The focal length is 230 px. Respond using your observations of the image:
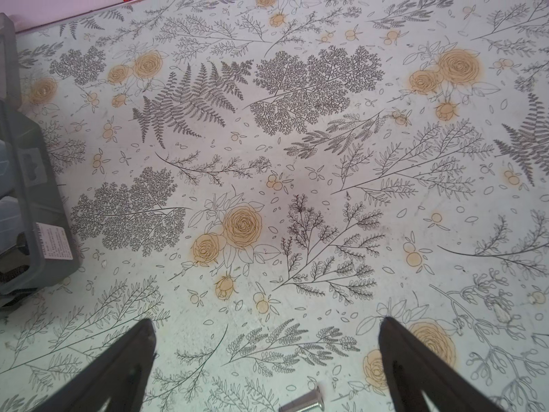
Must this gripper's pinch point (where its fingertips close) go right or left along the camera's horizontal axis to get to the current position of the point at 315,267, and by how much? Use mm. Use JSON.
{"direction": "right", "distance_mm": 40}

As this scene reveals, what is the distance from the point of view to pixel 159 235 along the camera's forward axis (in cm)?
23.4

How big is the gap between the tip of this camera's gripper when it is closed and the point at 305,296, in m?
0.120

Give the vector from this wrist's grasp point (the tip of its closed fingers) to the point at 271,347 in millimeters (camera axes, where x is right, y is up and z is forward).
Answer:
(0, -64, 105)

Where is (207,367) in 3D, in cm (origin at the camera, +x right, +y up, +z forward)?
(-5.9, -13.1, 20.1)

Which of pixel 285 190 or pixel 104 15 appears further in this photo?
pixel 104 15

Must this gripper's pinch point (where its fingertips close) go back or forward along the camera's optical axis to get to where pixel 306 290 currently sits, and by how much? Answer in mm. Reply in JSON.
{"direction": "forward", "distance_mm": 114}

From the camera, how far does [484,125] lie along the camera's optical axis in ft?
0.773

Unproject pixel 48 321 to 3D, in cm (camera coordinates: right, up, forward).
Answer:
(-22.2, -10.6, 22.1)

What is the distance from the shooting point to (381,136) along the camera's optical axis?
0.242m

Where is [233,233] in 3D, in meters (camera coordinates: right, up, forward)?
(-0.041, -0.025, 0.228)

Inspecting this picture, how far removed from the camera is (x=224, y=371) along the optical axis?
0.199 meters

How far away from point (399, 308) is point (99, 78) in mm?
425

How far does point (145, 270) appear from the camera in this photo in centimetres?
22.6

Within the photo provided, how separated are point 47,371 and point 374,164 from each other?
362mm

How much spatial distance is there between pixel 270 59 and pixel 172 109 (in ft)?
0.432

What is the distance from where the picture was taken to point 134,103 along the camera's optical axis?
279mm

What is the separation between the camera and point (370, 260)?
21.2 centimetres

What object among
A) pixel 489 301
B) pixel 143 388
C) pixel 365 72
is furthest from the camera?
pixel 365 72

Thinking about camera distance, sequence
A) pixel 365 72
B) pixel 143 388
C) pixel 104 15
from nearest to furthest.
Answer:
pixel 143 388
pixel 365 72
pixel 104 15

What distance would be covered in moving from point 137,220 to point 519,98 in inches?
16.15

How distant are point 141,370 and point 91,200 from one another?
23.5cm

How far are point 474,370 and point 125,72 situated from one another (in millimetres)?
463

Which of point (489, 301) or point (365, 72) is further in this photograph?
point (365, 72)

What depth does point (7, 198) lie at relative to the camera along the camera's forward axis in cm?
19.2

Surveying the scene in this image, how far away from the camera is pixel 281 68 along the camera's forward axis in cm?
27.4

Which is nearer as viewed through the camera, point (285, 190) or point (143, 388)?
point (143, 388)
